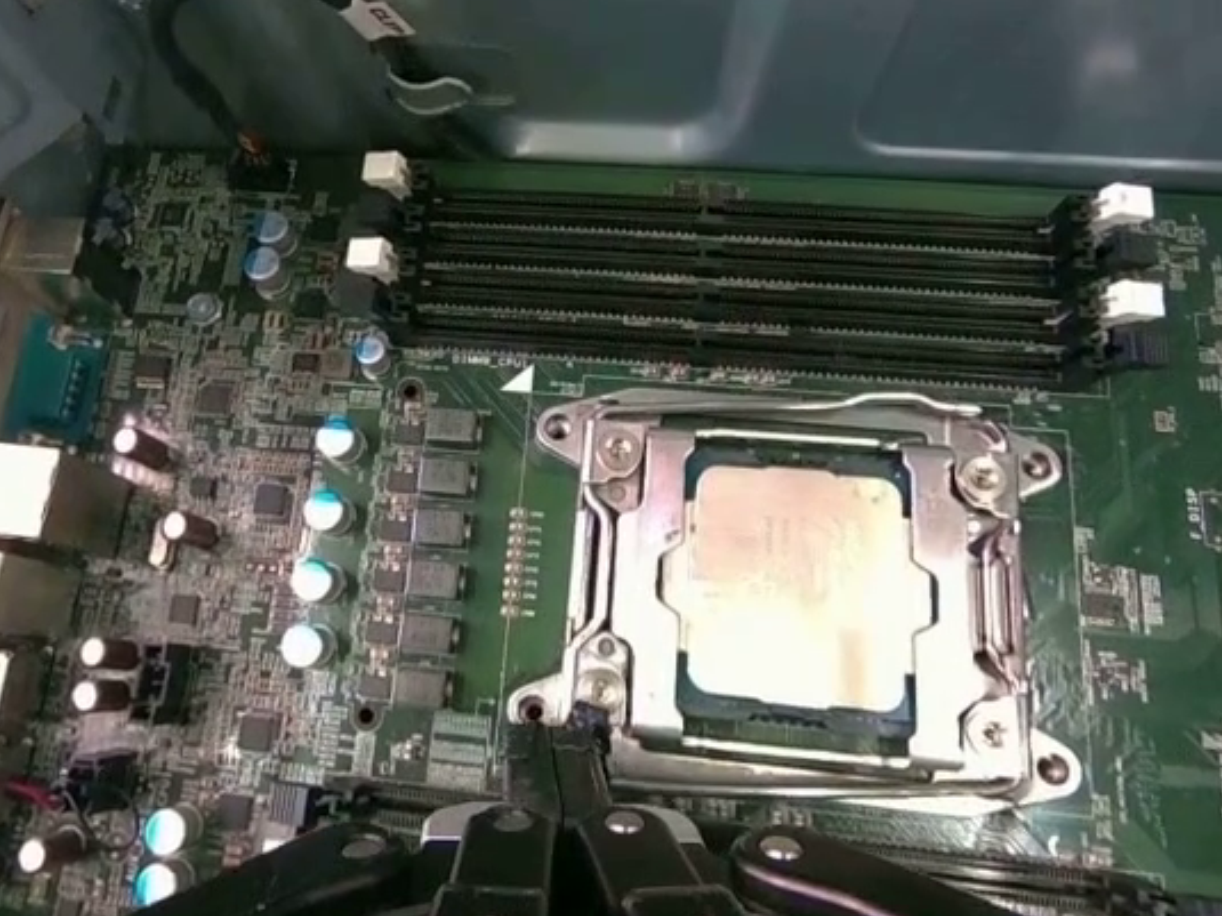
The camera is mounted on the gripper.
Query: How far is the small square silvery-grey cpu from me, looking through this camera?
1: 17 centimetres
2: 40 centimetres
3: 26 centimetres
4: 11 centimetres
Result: 1
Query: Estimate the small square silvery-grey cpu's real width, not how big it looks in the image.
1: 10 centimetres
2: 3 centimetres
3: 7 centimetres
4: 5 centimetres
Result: 4
